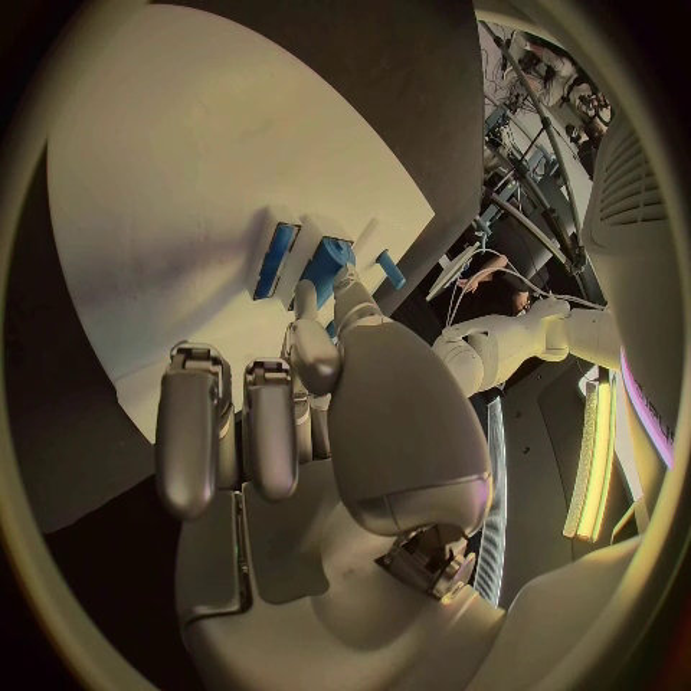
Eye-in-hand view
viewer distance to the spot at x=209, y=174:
2.5 in
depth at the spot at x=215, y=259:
3.9 in
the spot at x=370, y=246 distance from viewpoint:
8.5 in
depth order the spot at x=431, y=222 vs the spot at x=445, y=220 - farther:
The spot at x=445, y=220
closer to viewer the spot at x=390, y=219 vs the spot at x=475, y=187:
The spot at x=390, y=219
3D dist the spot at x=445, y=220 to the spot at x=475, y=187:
4.0 in
